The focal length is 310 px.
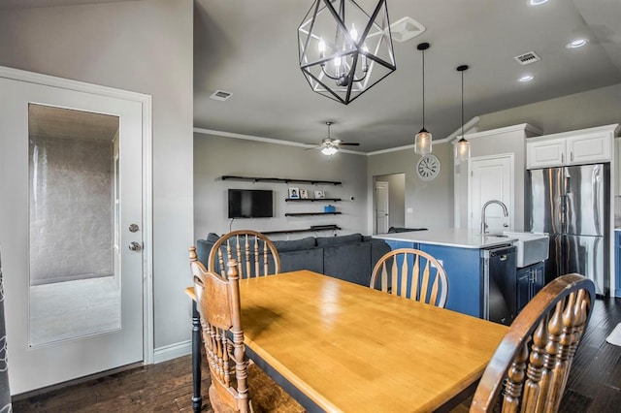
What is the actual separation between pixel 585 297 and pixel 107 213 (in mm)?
2687

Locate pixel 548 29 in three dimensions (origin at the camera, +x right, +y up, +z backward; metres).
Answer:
(2.29, 1.70, -2.99)

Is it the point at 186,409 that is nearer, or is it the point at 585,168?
the point at 186,409

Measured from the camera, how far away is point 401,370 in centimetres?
87

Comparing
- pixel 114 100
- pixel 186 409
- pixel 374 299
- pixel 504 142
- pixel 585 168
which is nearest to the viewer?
pixel 374 299

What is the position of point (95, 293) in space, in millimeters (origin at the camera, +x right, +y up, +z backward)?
(-1585, -640, -2291)

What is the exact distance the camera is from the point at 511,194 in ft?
16.0

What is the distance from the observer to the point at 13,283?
1.97 metres

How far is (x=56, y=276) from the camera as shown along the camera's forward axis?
216cm

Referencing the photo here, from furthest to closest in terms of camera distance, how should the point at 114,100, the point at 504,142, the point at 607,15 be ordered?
the point at 504,142 > the point at 607,15 > the point at 114,100

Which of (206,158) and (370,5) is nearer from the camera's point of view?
(370,5)

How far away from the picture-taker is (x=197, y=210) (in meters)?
6.28

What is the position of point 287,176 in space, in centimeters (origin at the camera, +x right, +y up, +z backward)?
(-56, 73, -767)

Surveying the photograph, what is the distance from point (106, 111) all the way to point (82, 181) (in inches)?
21.3

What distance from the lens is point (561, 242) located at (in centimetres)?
438

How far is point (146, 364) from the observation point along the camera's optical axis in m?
2.37

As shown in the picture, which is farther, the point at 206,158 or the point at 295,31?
the point at 206,158

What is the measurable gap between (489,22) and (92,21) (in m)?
3.29

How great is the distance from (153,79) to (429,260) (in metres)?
2.39

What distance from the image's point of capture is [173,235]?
251 cm

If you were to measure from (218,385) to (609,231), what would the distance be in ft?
17.2

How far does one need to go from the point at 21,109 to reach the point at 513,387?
2.82m

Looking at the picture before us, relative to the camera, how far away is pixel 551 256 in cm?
445
